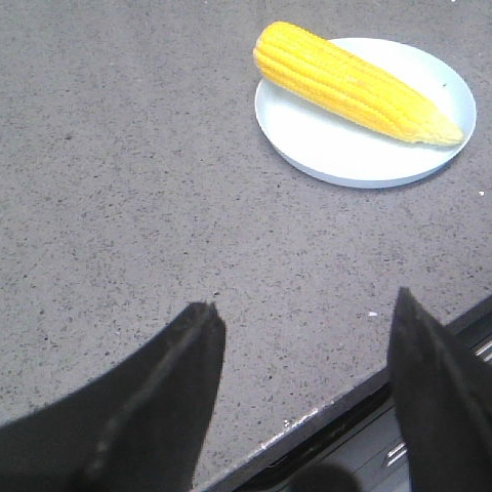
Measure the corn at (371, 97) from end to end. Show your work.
Actual size ~ 18.1 cm
Edges: (258, 40), (459, 142)
Size in the image = sqrt((459 - 258)**2 + (142 - 40)**2) = 225 px
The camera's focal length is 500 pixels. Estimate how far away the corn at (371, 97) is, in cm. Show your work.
Distance = focal length * actual size / size in the image = 500 * 18.1 / 225 = 40.2 cm
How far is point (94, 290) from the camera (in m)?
0.331
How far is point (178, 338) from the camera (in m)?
0.096
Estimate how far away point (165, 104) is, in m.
0.451
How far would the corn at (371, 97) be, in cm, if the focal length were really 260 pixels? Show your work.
Distance = focal length * actual size / size in the image = 260 * 18.1 / 225 = 20.9 cm
